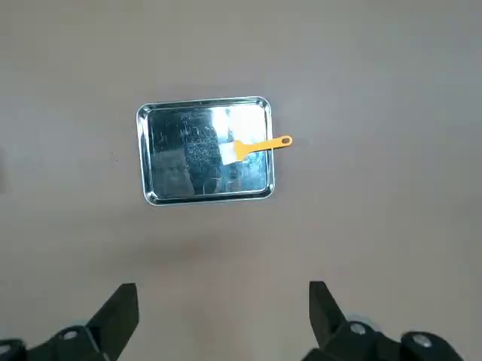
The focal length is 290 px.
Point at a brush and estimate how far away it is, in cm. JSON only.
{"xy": [233, 152], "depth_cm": 59.8}
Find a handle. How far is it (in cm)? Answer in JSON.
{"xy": [285, 141], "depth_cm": 58.3}
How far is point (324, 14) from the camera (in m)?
0.577
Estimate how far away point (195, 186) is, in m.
0.605
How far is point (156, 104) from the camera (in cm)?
56.9
